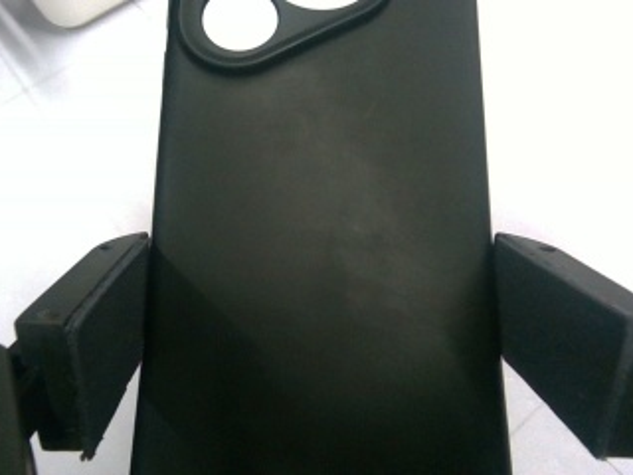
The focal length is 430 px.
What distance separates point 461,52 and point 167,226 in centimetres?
7.3

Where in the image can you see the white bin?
(72, 10)

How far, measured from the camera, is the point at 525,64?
0.242m

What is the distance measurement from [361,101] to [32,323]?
0.071 m

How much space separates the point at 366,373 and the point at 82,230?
7.16 inches

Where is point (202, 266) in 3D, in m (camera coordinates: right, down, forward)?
(-0.022, 0.006, 0.082)

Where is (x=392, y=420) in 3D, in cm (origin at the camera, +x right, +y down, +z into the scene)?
(1.4, 3.4, 8.0)

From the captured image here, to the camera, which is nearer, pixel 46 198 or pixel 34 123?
pixel 46 198

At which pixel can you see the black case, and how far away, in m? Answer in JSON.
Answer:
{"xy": [325, 226], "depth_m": 0.084}

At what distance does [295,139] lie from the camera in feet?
0.285

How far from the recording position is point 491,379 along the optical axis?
0.084 metres

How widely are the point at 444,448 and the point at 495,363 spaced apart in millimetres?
19

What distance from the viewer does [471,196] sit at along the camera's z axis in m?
0.088

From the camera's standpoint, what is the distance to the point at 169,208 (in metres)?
0.083

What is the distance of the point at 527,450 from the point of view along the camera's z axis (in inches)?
6.35

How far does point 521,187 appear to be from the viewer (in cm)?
20.9

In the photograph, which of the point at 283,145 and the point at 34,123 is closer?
the point at 283,145

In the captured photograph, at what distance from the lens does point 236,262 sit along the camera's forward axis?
0.082m
